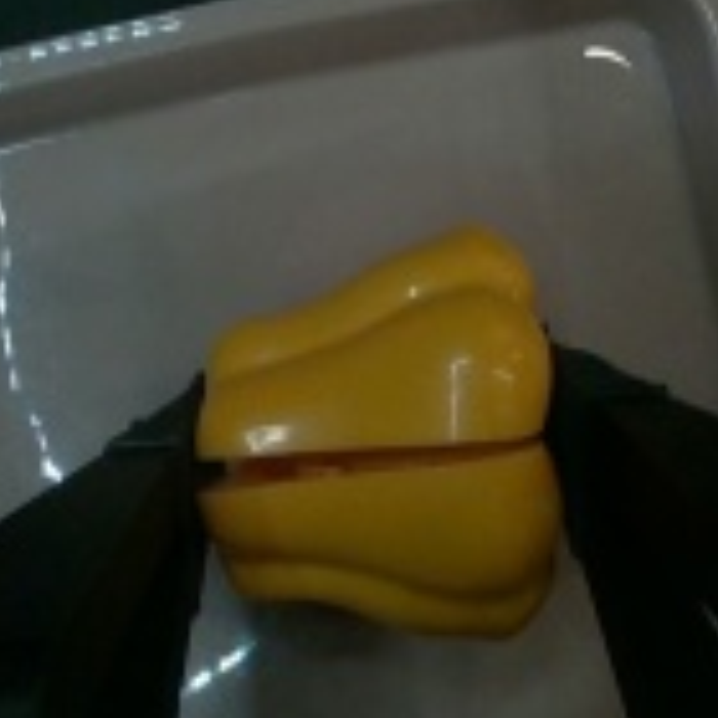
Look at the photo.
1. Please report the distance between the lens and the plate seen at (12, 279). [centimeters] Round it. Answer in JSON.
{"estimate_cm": 17}
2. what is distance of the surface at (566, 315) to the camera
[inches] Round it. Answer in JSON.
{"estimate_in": 7}
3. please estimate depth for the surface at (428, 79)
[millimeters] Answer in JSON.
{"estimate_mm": 171}
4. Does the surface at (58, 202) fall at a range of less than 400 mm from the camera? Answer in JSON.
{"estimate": true}
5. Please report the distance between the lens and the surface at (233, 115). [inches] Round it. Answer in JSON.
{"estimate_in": 7}
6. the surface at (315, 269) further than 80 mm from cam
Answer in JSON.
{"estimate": true}
